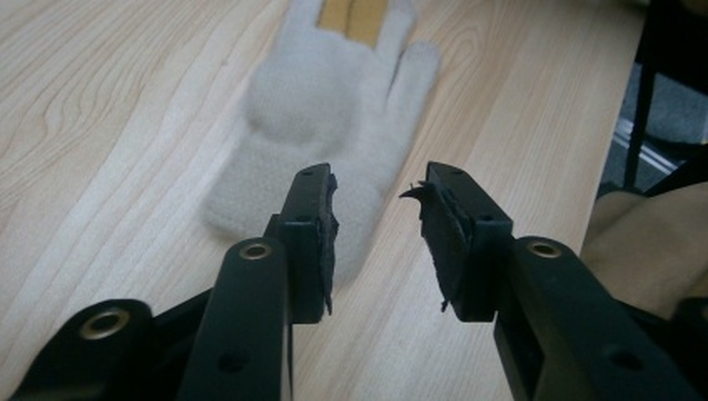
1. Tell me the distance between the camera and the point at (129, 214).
169 mm
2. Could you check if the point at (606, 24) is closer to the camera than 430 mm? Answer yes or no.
yes
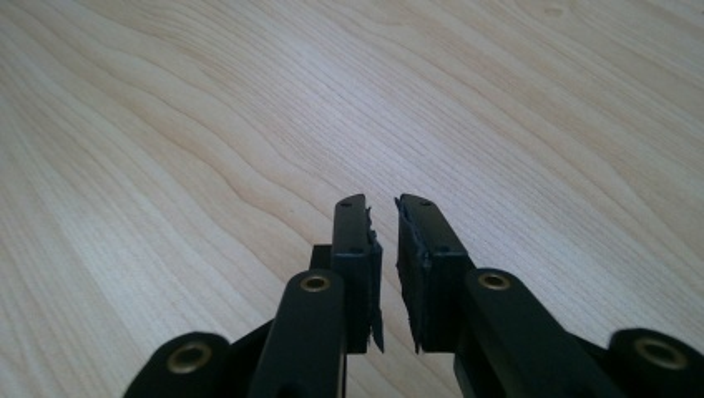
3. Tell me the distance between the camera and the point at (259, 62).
190 mm
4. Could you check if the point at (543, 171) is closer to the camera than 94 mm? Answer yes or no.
no
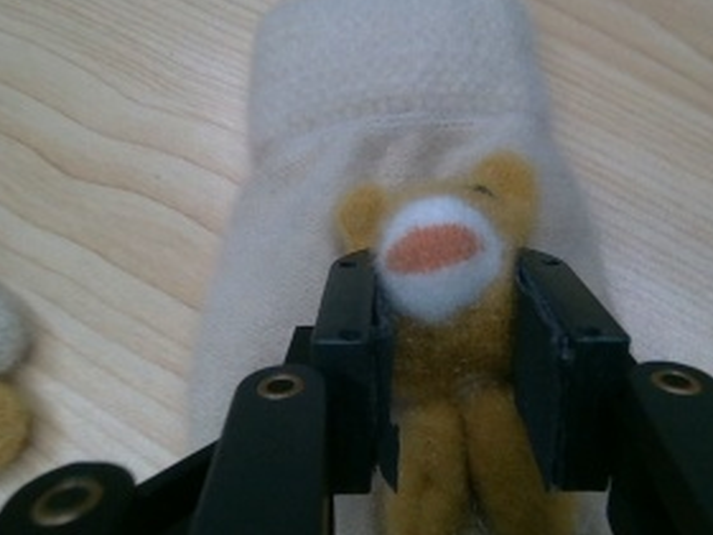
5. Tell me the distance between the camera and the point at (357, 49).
113 mm
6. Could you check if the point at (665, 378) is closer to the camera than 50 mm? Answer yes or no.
no
